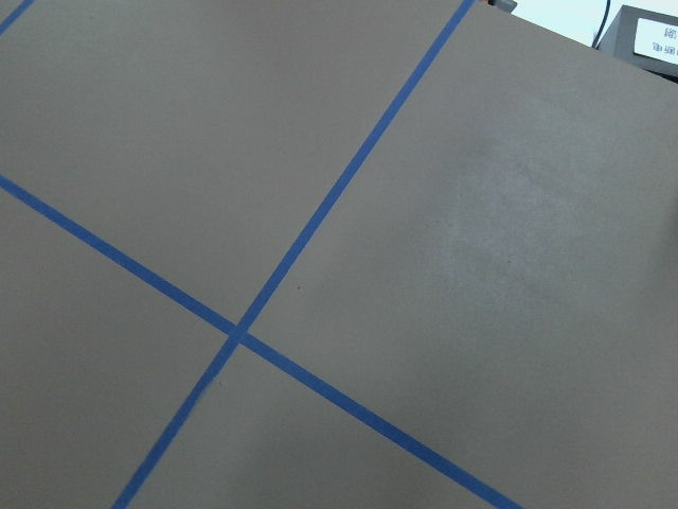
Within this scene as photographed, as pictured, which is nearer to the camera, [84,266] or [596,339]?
[596,339]

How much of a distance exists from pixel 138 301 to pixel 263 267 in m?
0.107

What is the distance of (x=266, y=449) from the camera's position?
0.368m

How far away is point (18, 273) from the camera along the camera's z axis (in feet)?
1.375

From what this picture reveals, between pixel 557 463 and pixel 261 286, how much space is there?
0.868 ft

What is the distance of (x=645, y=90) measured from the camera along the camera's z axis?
18.24 inches

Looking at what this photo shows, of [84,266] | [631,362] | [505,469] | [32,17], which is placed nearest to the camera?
[505,469]

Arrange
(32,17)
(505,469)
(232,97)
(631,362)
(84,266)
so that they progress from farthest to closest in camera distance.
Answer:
(32,17), (232,97), (84,266), (631,362), (505,469)

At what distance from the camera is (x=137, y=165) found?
1.478 feet

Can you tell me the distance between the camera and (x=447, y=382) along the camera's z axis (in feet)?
1.250

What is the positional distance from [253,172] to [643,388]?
367mm

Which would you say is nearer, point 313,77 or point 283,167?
point 283,167

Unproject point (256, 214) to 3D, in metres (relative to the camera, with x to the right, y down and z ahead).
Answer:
(-0.073, -0.033, 0.432)

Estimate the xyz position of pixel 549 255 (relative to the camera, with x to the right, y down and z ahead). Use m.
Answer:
(0.178, 0.002, 0.413)

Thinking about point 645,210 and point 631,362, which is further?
point 645,210

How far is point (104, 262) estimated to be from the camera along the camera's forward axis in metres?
0.420

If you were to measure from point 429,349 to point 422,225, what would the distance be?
0.350ft

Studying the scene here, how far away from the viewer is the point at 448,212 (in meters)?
0.428

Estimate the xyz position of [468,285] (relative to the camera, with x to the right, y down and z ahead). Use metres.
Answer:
(0.108, 0.028, 0.406)

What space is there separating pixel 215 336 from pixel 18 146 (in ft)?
0.887

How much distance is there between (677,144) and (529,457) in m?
0.312

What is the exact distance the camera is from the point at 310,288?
0.409 metres

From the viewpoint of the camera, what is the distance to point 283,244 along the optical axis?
1.384 ft
